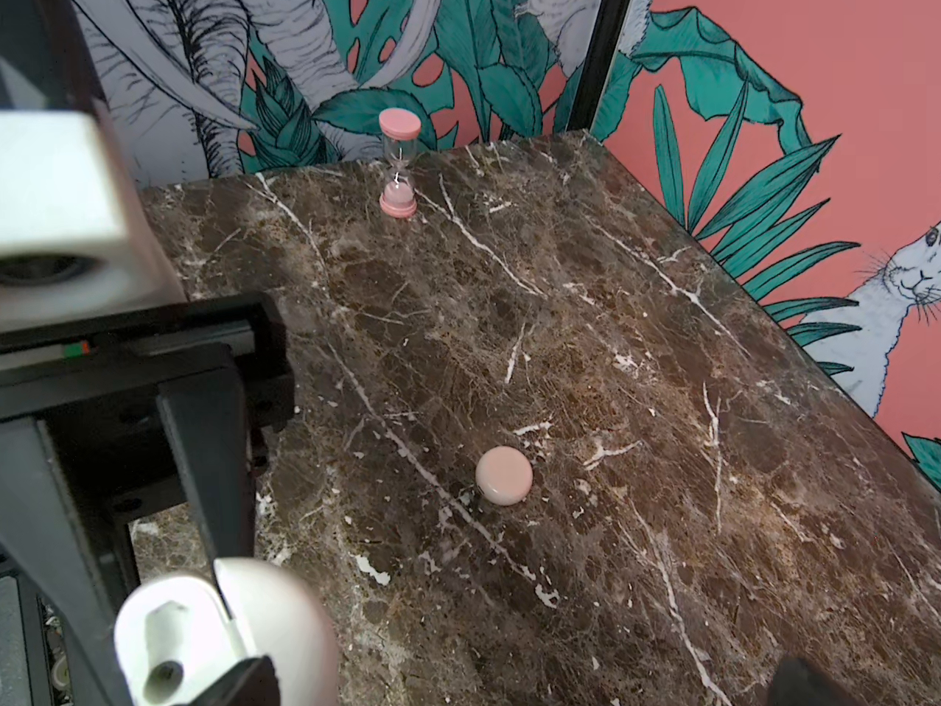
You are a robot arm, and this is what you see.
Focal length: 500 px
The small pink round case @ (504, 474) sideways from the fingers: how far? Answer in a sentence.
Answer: Laterally, the small pink round case lies away from the gripper tips by 0.4in left.
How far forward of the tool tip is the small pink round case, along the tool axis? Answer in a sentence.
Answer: The small pink round case lies ahead of the gripper tips, along the gripper axis, by 11.3in.
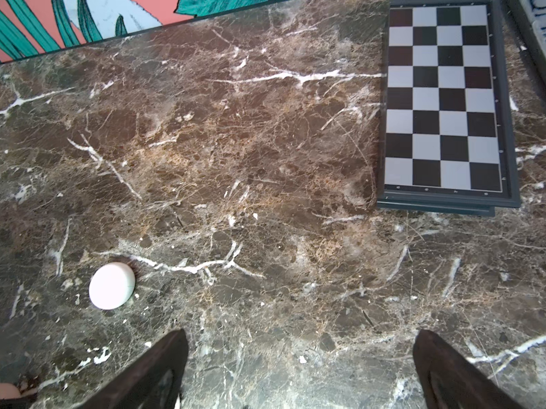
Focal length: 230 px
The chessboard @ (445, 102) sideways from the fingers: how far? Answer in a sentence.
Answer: Laterally, the chessboard lies away from the gripper tips by 6.4in right.
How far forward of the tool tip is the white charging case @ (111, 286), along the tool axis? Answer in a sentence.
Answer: The white charging case lies ahead of the gripper tips, along the gripper axis, by 5.5in.
